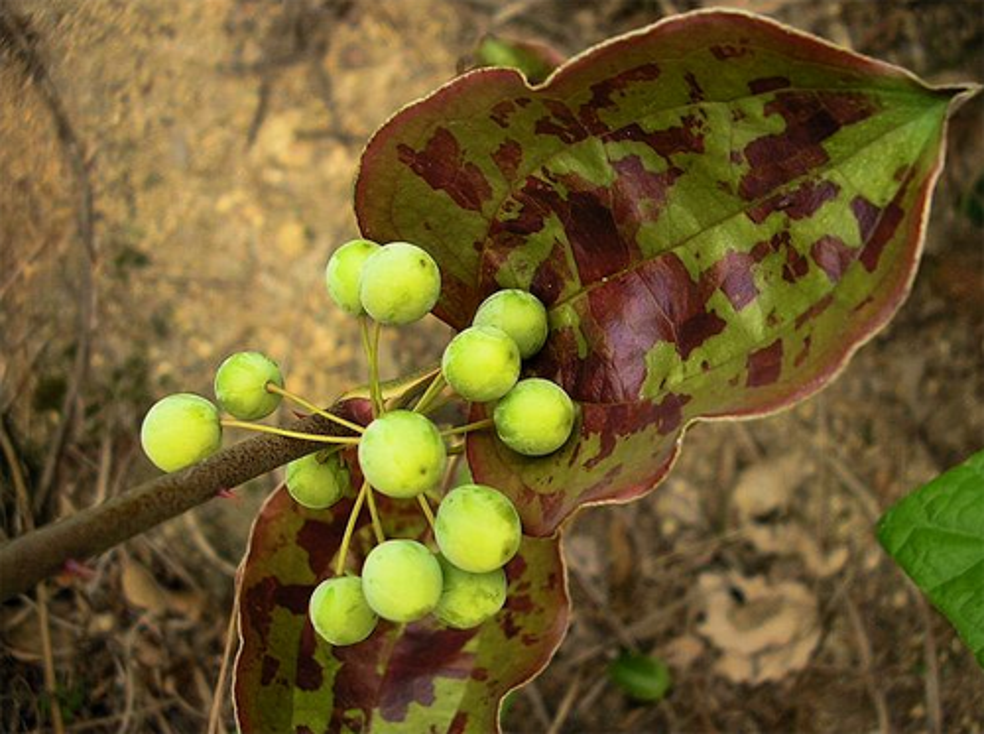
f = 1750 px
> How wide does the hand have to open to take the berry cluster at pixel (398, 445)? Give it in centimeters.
4.2
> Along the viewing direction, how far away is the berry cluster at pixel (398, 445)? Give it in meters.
0.165
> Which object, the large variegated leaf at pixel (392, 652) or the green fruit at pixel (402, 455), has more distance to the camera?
large variegated leaf
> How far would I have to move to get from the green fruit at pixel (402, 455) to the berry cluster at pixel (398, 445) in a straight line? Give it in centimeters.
0.1
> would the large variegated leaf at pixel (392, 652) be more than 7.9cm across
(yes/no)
No
